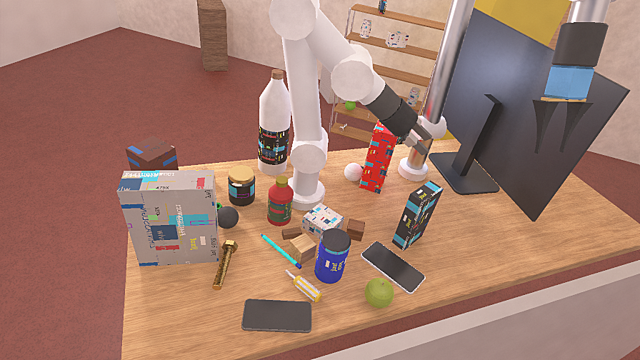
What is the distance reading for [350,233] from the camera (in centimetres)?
92.2

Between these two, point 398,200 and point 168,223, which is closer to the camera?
point 168,223

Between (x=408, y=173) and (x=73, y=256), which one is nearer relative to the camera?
(x=408, y=173)

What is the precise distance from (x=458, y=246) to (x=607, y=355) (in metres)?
0.608

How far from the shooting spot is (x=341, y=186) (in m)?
1.095

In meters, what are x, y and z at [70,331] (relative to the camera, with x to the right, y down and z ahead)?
(-0.987, 0.600, 1.425)

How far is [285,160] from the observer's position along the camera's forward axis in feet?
3.575

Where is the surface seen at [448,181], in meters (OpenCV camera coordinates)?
(0.419, 0.003, 1.172)

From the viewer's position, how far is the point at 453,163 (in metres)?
1.226

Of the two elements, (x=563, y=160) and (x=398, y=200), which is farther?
(x=398, y=200)

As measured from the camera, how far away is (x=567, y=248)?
3.322 ft

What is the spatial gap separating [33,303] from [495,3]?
2.617 m

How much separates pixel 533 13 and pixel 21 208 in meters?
2.982

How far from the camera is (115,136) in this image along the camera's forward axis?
7.990 feet

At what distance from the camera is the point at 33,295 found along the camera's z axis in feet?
4.984

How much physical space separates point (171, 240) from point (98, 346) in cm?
98.9

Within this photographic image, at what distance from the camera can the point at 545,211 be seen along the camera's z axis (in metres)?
1.129
